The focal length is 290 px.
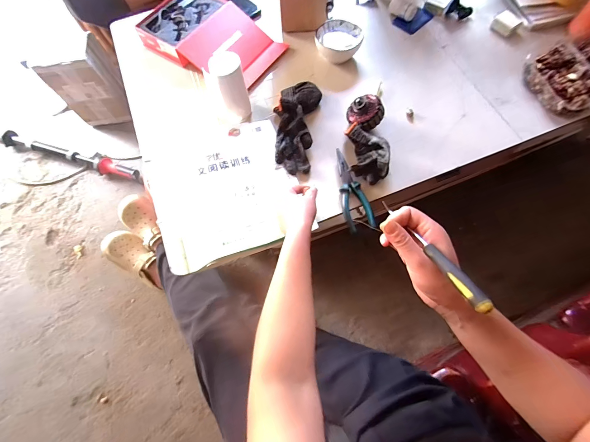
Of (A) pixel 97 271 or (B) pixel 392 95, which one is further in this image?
(A) pixel 97 271

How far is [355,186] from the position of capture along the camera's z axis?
583mm

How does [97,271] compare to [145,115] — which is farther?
[97,271]

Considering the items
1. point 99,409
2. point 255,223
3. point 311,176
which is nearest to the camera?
point 255,223

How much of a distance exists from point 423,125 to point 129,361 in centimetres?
106.5

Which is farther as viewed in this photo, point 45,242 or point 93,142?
point 93,142

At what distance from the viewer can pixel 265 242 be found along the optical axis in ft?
1.77

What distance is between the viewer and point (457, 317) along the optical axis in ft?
1.11

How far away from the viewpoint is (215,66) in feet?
1.85

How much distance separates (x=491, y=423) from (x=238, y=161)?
2.371 ft

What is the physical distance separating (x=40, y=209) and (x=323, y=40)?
1.15 metres

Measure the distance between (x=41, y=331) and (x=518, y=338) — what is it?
1266 millimetres

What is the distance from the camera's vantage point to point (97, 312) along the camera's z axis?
3.170 feet

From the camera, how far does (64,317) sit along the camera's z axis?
37.87 inches

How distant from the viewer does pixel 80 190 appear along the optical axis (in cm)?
110.1

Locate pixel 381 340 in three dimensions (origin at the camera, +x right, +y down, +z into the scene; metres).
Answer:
(0.271, 0.378, 0.910)

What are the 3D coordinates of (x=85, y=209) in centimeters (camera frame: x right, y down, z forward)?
(-78.5, -4.1, 108.3)

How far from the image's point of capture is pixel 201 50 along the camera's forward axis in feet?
2.27

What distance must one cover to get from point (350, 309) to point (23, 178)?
131.6cm

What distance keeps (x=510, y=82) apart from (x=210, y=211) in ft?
2.45

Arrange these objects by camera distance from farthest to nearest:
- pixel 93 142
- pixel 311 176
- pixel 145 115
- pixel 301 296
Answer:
pixel 93 142 → pixel 145 115 → pixel 311 176 → pixel 301 296

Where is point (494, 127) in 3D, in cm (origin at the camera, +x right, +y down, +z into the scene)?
(44.7, -21.0, 64.8)

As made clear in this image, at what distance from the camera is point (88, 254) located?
1.03 meters
